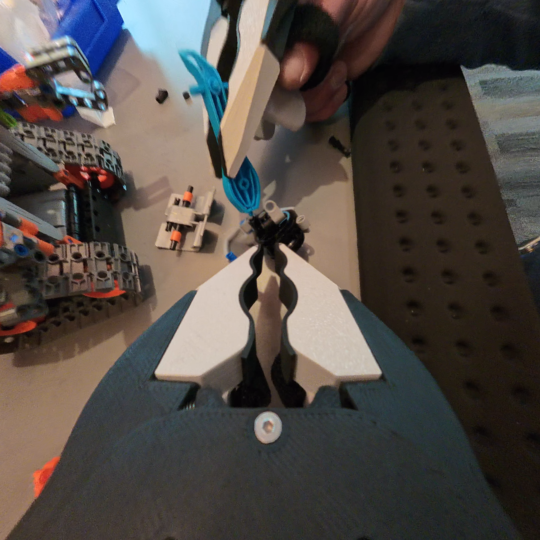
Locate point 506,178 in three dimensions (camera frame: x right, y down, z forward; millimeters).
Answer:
(1371, -529, 1312)

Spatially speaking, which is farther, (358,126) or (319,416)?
(358,126)

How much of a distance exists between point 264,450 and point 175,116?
1.048 ft

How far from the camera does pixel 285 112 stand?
15.0 centimetres

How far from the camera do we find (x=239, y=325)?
7.9cm

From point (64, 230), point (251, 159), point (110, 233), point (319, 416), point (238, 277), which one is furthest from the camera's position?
point (251, 159)

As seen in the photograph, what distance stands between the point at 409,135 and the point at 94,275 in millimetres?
257

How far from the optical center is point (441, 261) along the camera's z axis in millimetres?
148

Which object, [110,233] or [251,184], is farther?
[110,233]

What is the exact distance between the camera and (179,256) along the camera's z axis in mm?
200

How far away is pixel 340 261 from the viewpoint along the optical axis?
0.18 meters

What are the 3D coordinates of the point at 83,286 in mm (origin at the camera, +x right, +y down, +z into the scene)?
(-121, 10, 146)

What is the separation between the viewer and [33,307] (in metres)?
0.11

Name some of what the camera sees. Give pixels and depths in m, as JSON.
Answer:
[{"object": "black perforated mat", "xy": [438, 263], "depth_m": 0.148}]

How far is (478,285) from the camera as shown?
5.56 inches

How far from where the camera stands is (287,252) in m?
0.12

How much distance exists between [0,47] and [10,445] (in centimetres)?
33.8

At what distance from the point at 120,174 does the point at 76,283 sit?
0.392 feet
